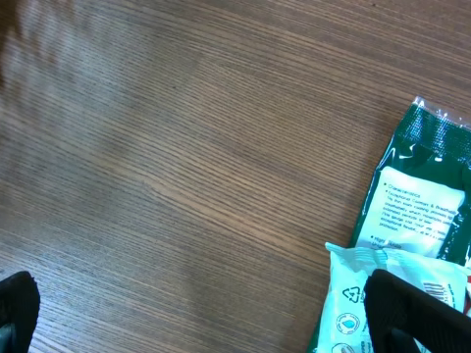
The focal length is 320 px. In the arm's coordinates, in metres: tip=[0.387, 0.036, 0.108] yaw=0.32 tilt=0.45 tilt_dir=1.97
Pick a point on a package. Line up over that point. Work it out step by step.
Package: pixel (437, 276)
Spot straight below the gripper: (209, 226)
Error right in the picture ~ 0.135 m
Error up in the picture ~ -0.023 m
Picture right, in the arm's axes = (cos(yaw), sin(yaw)) = (cos(0.32), sin(0.32)) = (0.949, 0.315)
Picture up, in the arm's axes = (-sin(yaw), cos(yaw)) = (-0.315, 0.949)
Move = error right * picture right + error up * picture up = 0.135 * (0.949, 0.315) + (-0.023) * (-0.315, 0.949) = (0.135, 0.021) m
New position = tip + move = (0.387, 0.036) + (0.135, 0.021) = (0.522, 0.057) m
Length of the move = sqrt(0.135**2 + 0.021**2) = 0.137 m
Already lined up (within 0.02 m)? 0.137 >= 0.02, so no
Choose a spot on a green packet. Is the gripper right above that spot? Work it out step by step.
Green packet: pixel (440, 199)
Spot straight below the gripper: (209, 226)
Error right in the picture ~ 0.146 m
Error up in the picture ~ 0.021 m
Picture right, in the arm's axes = (cos(yaw), sin(yaw)) = (cos(0.32), sin(0.32)) = (0.949, 0.315)
Picture up, in the arm's axes = (-sin(yaw), cos(yaw)) = (-0.315, 0.949)
Move = error right * picture right + error up * picture up = 0.146 * (0.949, 0.315) + 0.021 * (-0.315, 0.949) = (0.132, 0.066) m
New position = tip + move = (0.387, 0.036) + (0.132, 0.066) = (0.519, 0.102) m
Length of the move = sqrt(0.132**2 + 0.066**2) = 0.148 m
Lined up (within 0.02 m)? 0.148 >= 0.02, so no
